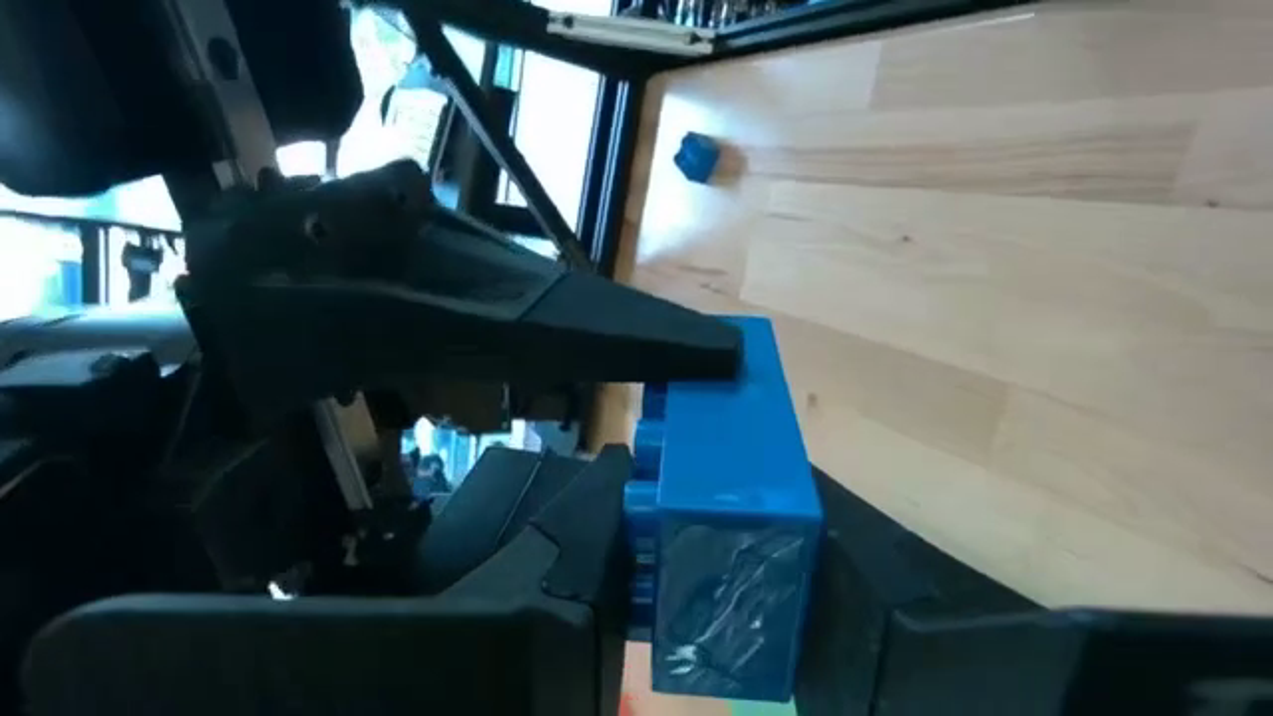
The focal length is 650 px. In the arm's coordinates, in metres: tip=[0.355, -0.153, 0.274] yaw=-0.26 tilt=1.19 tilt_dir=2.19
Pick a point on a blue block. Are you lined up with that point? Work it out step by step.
Blue block: pixel (736, 516)
Where the gripper would land if it went straight down: right of the image
Offset right in the image: about 0.031 m (as if seen from straight overhead; perspective puts the point's pixel left of the landing spot)
Offset up in the image: about -0.008 m
Image right, in the arm's axes = (cos(yaw), sin(yaw)) = (cos(-0.26), sin(-0.26)) = (0.966, -0.257)
Image up, in the arm's axes = (-sin(yaw), cos(yaw)) = (0.257, 0.966)
Move = offset right * image right + offset up * image up = 0.031 * (0.966, -0.257) + (-0.008) * (0.257, 0.966) = (0.028, -0.016) m
New position = tip + move = (0.355, -0.153) + (0.028, -0.016) = (0.383, -0.169) m
Length of the move = sqrt(0.028^2 + (-0.016)^2) = 0.032 m
Lined up (within 0.02 m)? 0.032 >= 0.02, so no
